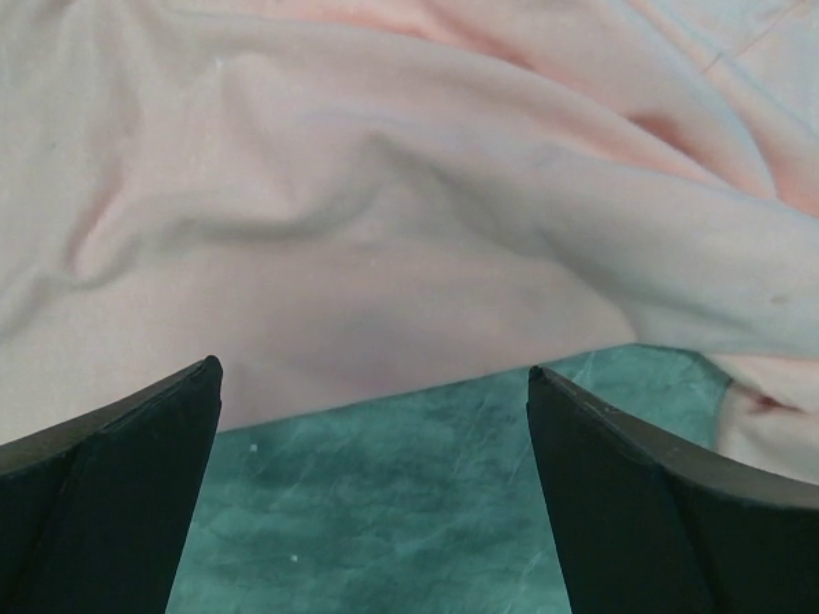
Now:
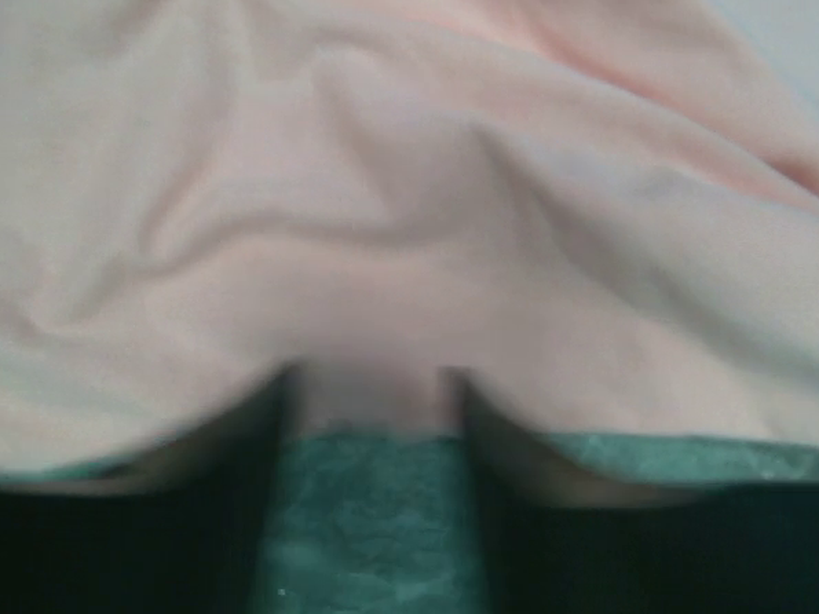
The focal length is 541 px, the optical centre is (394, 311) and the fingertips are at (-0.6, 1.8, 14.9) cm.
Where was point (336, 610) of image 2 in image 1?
[345, 569]
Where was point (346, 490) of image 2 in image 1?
[342, 466]
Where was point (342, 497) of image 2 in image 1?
[339, 473]
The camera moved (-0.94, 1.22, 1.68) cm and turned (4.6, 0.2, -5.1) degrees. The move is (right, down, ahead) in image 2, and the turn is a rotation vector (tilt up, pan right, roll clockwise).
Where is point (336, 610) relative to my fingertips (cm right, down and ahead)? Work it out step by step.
Same point in image 1: (345, 569)
Lens distortion: small
Corrected for the turn = (345, 569) rotated by (-4.6, -0.2, 5.1) degrees = (315, 619)
Disparity in x = 315 - 336 = -21 px
Pixels from centre = 315 - 394 = -79 px
Depth = (focal length * move right - pixels from centre * move ahead) / disparity = (541 * (-0.94) - (-79) * 1.68) / (-21) = (-508.54 - (-132.72)) / (-21) = -375.82 / (-21) = 17.9 cm
Right of the camera = (x - centre x) * depth / focal length = (336 - 394) * 17.9 / 541 = -1.9 cm
Down from the camera = (y - centre y) * depth / focal length = (610 - 311) * 17.9 / 541 = 9.9 cm
From the fingertips = (right, down, depth) - fingertips = (-1.9, 9.9, 17.9) - (-0.6, 1.8, 14.9) = (-1.3, 8.1, 3.0) cm
Between the fingers? no
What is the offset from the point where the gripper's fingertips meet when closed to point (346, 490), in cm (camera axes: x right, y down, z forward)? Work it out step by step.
Same point in image 1: (342, 466)
Lens distortion: small
Corrected for the turn = (342, 466) rotated by (-4.6, -0.2, 5.1) degrees = (323, 509)
Disparity in x = 323 - 346 = -23 px
Pixels from centre = 323 - 394 = -71 px
Depth = (focal length * move right - pixels from centre * move ahead) / disparity = (541 * (-0.94) - (-71) * 1.68) / (-23) = (-508.54 - (-119.28)) / (-23) = -389.26 / (-23) = 16.9 cm
Right of the camera = (x - centre x) * depth / focal length = (346 - 394) * 16.9 / 541 = -1.5 cm
Down from the camera = (y - centre y) * depth / focal length = (490 - 311) * 16.9 / 541 = 5.6 cm
From the fingertips = (right, down, depth) - fingertips = (-1.5, 5.6, 16.9) - (-0.6, 1.8, 14.9) = (-0.9, 3.8, 2.0) cm
Between the fingers? no
